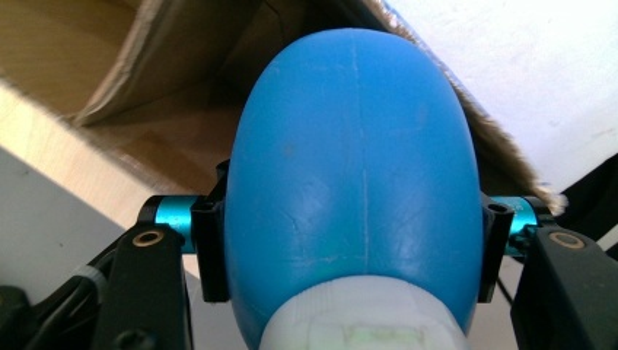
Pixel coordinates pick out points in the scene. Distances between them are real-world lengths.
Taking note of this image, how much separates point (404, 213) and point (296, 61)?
4.4cm

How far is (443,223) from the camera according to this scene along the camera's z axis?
0.223ft

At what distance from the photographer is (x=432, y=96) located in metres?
0.074

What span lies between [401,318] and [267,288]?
0.092 ft

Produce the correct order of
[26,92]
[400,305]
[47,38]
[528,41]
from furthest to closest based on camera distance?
[528,41], [47,38], [26,92], [400,305]

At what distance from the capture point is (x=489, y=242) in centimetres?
8.0

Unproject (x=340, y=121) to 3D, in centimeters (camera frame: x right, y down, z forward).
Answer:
(0.7, -1.2, 7.0)

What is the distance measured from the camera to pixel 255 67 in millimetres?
266

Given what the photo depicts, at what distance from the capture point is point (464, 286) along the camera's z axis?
0.227 ft

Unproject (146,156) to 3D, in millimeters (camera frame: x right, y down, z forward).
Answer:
(-68, -8, 132)

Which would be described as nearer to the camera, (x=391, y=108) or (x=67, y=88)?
(x=391, y=108)

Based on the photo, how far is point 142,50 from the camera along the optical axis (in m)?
0.111

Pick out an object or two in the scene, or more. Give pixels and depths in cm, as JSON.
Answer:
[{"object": "blue bottle", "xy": [350, 168], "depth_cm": 6.8}]

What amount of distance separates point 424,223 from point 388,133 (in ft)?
0.068

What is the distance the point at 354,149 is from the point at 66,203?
1.306m

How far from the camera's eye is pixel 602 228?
348mm

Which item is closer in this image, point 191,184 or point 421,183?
point 421,183

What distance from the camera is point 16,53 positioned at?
122 millimetres
